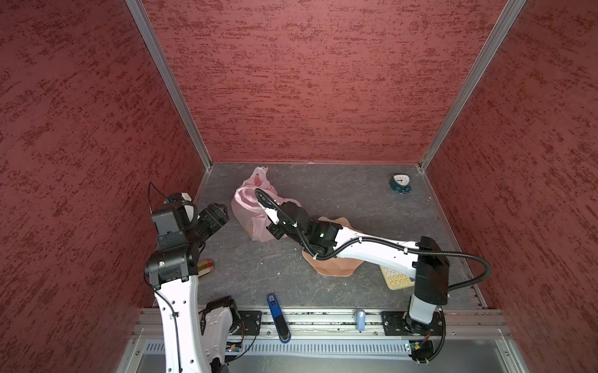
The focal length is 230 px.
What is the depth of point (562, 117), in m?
0.597
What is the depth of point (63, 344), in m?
0.524
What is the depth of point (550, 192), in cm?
62.7
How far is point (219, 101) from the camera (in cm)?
98.9
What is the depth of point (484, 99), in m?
0.859
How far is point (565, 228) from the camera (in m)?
0.591
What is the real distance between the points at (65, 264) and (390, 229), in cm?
104.3
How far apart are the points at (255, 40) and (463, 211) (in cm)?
107.1
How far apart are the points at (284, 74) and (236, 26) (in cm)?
22.1
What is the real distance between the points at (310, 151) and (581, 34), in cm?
93.9
